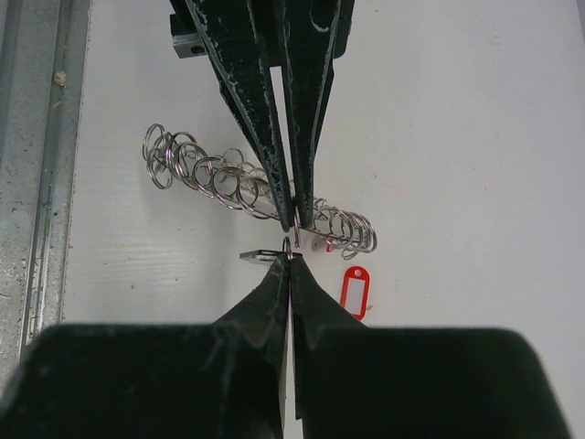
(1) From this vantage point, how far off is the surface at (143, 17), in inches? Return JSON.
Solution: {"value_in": 11.1}
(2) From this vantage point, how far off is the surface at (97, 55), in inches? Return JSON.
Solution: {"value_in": 10.3}
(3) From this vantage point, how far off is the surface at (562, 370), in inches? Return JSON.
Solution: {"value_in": 16.0}
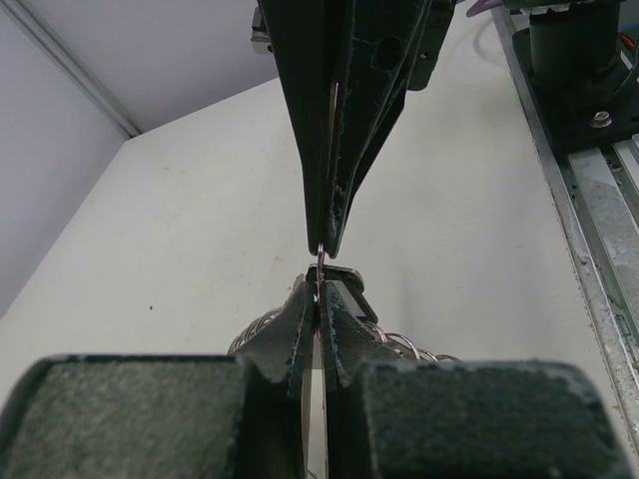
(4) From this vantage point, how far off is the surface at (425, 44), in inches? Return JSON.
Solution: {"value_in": 5.8}
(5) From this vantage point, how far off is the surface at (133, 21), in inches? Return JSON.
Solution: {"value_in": 26.3}
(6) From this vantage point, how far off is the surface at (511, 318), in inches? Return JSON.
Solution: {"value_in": 9.6}
